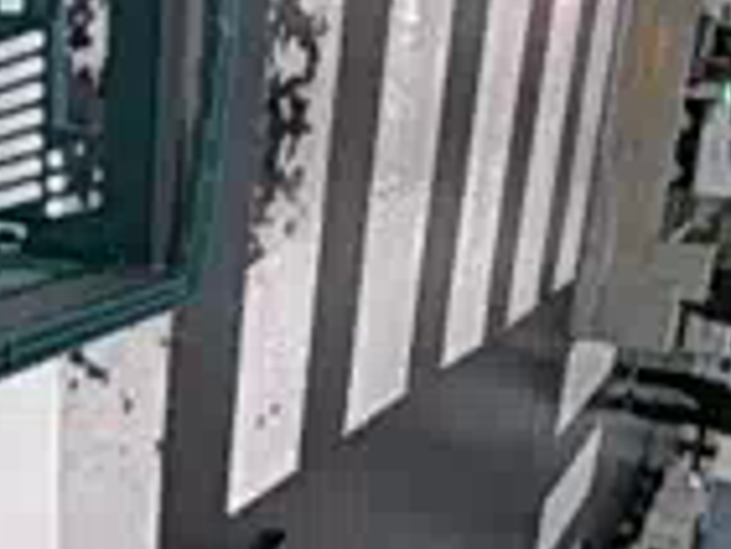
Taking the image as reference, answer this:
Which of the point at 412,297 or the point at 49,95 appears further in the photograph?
the point at 412,297

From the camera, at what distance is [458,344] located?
171.78 inches

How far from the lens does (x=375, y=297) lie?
3.38 meters

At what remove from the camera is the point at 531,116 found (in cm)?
480.0

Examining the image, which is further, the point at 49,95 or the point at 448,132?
the point at 448,132

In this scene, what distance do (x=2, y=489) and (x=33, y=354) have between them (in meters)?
0.28

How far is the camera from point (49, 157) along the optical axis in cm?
41.6

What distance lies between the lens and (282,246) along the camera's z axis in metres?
2.69

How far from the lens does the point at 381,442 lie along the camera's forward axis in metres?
3.68

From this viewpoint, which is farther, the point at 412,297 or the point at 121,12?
the point at 412,297

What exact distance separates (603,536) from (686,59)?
4451 mm

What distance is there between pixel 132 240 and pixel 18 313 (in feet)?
0.26

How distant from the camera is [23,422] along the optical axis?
57.2 cm

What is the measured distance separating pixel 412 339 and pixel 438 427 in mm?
683

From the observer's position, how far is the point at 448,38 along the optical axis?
3.60 m

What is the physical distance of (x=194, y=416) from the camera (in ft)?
7.90

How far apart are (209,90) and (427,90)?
3140 mm

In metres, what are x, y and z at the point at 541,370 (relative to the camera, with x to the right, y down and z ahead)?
(0.901, 0.514, 6.041)

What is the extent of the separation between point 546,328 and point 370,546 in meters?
2.40

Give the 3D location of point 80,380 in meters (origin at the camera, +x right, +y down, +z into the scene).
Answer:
(-0.513, 0.190, 1.964)

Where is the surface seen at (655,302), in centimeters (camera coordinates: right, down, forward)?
(163.1, 17.9, 670.6)
